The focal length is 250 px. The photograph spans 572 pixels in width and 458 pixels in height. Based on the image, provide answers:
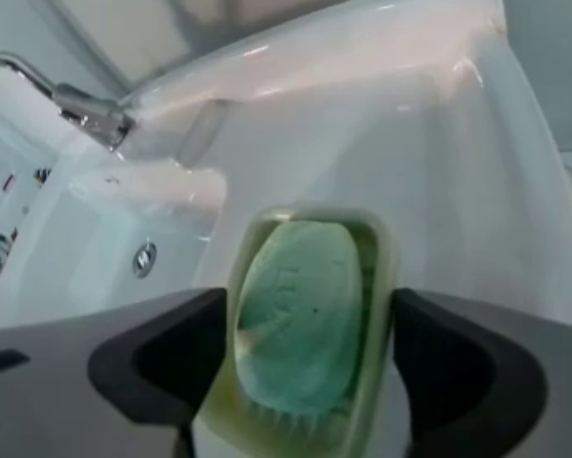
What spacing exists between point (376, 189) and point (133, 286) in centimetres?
46.4

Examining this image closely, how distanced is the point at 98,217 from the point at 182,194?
16.98 inches

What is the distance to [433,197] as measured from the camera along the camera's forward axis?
0.120m

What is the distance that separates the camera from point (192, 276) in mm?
356

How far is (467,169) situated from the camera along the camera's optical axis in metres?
0.111

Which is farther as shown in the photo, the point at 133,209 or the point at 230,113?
the point at 133,209

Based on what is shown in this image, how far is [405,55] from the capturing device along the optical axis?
0.152 m

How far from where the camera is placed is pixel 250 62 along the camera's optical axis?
0.210 metres

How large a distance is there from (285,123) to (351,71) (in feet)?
0.245

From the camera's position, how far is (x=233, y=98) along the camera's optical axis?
249 millimetres

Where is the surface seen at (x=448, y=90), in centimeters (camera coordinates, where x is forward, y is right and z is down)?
(13.1, 11.2, -9.0)

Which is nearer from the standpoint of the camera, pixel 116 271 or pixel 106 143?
pixel 106 143

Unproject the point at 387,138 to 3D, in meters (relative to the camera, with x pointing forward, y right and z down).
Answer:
(0.148, 0.068, -0.058)

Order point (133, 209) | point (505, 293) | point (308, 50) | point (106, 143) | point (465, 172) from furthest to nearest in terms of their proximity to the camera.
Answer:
point (133, 209)
point (106, 143)
point (308, 50)
point (465, 172)
point (505, 293)

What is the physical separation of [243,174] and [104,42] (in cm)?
55.1

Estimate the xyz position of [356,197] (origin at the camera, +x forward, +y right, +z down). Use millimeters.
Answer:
(146, 42, -18)

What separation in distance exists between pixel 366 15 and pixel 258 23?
22.6cm

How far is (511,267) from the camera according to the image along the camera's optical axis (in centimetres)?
8.5

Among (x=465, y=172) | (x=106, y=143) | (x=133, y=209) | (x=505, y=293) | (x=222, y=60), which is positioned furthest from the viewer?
(x=133, y=209)

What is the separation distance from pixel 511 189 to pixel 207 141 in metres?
0.256

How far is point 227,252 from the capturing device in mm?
183

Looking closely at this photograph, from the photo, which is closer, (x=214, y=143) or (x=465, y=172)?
(x=465, y=172)

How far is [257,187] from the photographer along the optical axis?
0.192m
